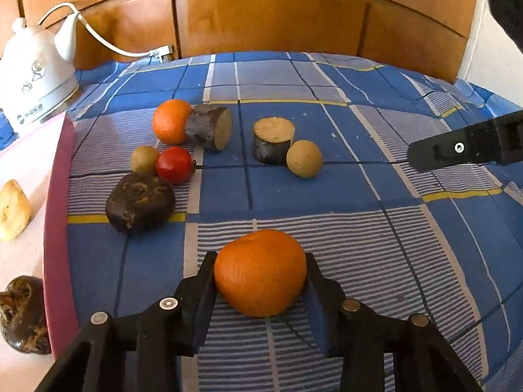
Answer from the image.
- what depth is the orange at (259, 270) at
Measure in millimeters.
- I'd say 89 millimeters.
- Ignore everything else; how wide is the orange at (259, 270), in millimeters?
- About 39 millimeters across.
